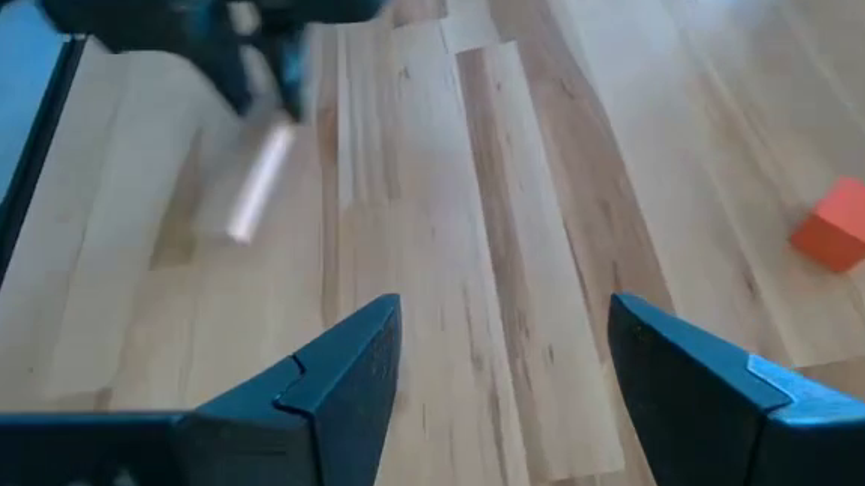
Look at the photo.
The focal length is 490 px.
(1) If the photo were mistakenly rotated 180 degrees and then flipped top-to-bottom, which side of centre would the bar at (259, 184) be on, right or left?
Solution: Right
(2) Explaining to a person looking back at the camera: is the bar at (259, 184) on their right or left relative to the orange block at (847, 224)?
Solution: Right
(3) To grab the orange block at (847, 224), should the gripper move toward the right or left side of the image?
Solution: Right
